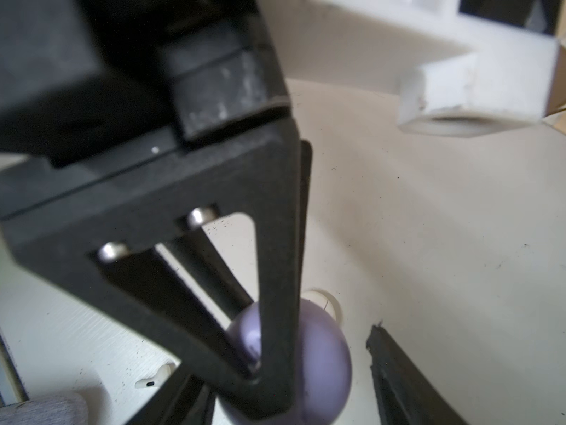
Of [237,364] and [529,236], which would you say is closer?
[237,364]

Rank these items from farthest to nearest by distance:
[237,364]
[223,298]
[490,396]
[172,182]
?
[490,396]
[223,298]
[237,364]
[172,182]

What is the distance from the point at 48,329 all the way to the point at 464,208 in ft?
1.65

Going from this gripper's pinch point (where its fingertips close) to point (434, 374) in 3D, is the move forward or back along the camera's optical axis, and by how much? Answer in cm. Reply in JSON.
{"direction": "forward", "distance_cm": 14.0}

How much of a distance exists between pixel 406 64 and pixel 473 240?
314 mm

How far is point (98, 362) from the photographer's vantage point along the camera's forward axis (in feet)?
0.82

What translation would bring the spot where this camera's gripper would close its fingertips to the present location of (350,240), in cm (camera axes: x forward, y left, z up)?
(19.9, -8.1, 1.6)

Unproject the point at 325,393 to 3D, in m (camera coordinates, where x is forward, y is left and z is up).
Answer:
(0.083, -0.015, -0.058)

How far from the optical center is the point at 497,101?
2.29 inches

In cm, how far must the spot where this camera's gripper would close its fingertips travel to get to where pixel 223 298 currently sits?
3.3

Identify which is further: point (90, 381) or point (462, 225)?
point (462, 225)

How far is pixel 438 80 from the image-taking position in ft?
0.20

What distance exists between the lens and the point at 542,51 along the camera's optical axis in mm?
55

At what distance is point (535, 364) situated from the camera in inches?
9.29

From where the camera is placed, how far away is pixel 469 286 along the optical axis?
0.27m

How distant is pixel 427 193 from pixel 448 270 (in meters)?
0.10

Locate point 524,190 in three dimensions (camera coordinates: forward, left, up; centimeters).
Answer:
(31.8, -34.2, 2.9)

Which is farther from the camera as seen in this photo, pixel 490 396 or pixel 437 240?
pixel 437 240

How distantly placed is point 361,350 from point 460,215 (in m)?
0.21

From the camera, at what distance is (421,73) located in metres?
0.07

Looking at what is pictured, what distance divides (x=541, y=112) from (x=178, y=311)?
0.359 ft

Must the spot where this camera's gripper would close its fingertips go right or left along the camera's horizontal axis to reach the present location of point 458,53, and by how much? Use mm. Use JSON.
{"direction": "right", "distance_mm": 40}

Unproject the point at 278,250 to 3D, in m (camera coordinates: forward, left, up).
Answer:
(0.056, 0.001, -0.008)

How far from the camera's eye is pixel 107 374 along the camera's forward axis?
0.808ft

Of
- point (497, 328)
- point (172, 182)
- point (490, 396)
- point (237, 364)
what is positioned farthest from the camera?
point (497, 328)

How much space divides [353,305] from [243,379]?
0.719 ft

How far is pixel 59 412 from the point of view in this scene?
210 mm
